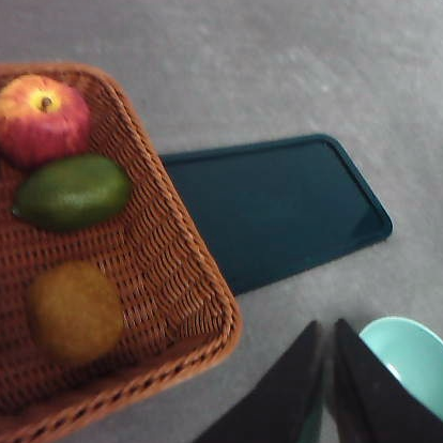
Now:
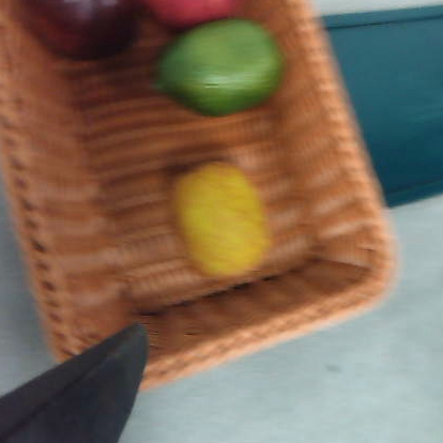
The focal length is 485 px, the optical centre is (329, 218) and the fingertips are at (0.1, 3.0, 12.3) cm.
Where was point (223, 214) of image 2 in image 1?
[78, 298]
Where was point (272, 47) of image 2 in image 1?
[121, 171]
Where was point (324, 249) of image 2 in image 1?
[179, 330]
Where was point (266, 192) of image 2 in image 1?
[123, 291]
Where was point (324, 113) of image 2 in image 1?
[169, 216]
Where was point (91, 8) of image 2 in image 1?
out of view
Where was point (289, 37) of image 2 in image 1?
[136, 163]
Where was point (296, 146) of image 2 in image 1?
[147, 249]
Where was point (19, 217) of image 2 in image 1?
out of view
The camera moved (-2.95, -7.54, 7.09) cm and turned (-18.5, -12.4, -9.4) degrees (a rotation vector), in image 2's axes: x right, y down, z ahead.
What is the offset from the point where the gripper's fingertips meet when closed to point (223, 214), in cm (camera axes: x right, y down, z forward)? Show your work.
Match in image 1: (78, 298)
Lens distortion: small
With the camera's turn undone = (78, 298) rotated by (18.5, 12.4, 9.4) degrees = (201, 109)
Parallax in y = 109 - 214 = -105 px
Pixels from centre = 109 - 218 = -109 px
Depth = (focal length * move down - pixels from centre * move ahead) / parallax = (485 * (-7.54) - (-109) * 7.09) / (-105) = (-3656.9 - (-772.81)) / (-105) = -2884.09 / (-105) = 27.5 cm
Right of the camera = (x - centre x) * depth / focal length = (223 - 329) * 27.5 / 485 = -6.0 cm
Down from the camera = (y - centre y) * depth / focal length = (214 - 218) * 27.5 / 485 = -0.2 cm
Offset = (right, down, depth) - fingertips = (-6.0, -0.2, 27.5) - (0.1, 3.0, 12.3) = (-6.1, -3.2, 15.2) cm
Between the fingers? no
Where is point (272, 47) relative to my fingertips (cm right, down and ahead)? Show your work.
Match in image 1: (121, 171)
Lens distortion: small
With the camera's turn undone = (121, 171) rotated by (18.5, 12.4, 9.4) degrees = (247, -16)
Parallax in y = -16 - 47 = -63 px
Pixels from centre = -16 - 218 = -234 px
Depth = (focal length * move down - pixels from centre * move ahead) / parallax = (485 * (-7.54) - (-234) * 7.09) / (-63) = (-3656.9 - (-1659.06)) / (-63) = -1997.84 / (-63) = 31.7 cm
Right of the camera = (x - centre x) * depth / focal length = (272 - 329) * 31.7 / 485 = -3.7 cm
Down from the camera = (y - centre y) * depth / focal length = (47 - 218) * 31.7 / 485 = -11.2 cm
Offset = (right, down, depth) - fingertips = (-3.7, -11.2, 31.7) - (0.1, 3.0, 12.3) = (-3.8, -14.2, 19.4) cm
Between the fingers? no
